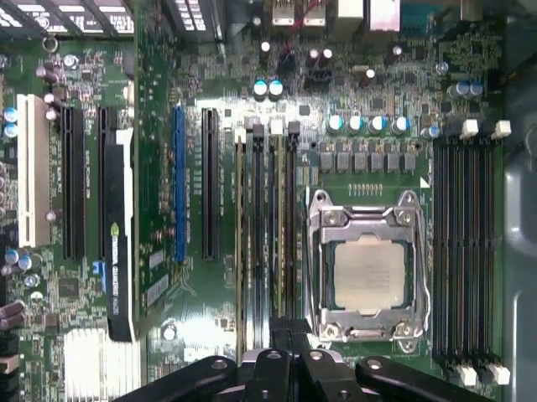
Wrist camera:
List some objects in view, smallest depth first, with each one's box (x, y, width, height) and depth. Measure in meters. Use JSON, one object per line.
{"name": "white PCI slot", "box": [17, 95, 34, 152], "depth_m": 0.185}
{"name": "silver cylindrical capacitor", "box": [18, 255, 15, 16], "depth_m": 0.191}
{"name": "black PCIe slot", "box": [60, 107, 26, 153], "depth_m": 0.191}
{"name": "silver cylindrical capacitor", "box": [35, 66, 24, 19], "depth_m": 0.192}
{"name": "black PCIe slot", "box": [97, 106, 20, 154], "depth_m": 0.193}
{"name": "silver cylindrical capacitor", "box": [305, 49, 15, 20], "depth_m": 0.195}
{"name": "blue expansion slot", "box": [174, 106, 12, 156], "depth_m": 0.195}
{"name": "silver cylindrical capacitor", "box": [253, 80, 15, 21], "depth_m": 0.196}
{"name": "black PCIe slot", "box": [201, 109, 19, 151], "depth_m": 0.196}
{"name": "silver cylindrical capacitor", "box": [359, 69, 16, 19], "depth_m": 0.197}
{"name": "silver cylindrical capacitor", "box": [326, 115, 18, 20], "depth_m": 0.198}
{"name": "silver cylindrical capacitor", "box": [347, 116, 15, 19], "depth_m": 0.199}
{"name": "silver cylindrical capacitor", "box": [368, 116, 18, 18], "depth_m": 0.200}
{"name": "silver cylindrical capacitor", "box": [391, 116, 18, 19], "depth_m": 0.200}
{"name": "silver cylindrical capacitor", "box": [447, 81, 22, 18], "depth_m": 0.202}
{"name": "green computer motherboard", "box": [0, 0, 503, 401], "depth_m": 0.203}
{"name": "black PCIe slot", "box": [251, 125, 14, 223], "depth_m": 0.203}

